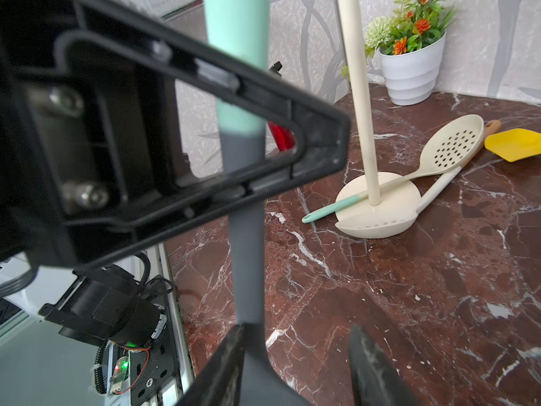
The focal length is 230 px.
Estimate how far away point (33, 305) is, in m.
0.257
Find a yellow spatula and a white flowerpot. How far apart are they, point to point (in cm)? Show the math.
Yellow spatula: pixel (515, 144), depth ≈ 35.6 cm
White flowerpot: pixel (411, 71), depth ≈ 48.0 cm
Difference in the image plane ≈ 20.1 cm
Depth difference = 48.0 - 35.6 = 12.4 cm
Straight-line distance = √(difference in the image plane² + depth difference²) = √(20.1² + 12.4²) = 23.6 cm
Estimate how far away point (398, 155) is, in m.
0.454
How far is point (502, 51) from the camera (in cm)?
43.8
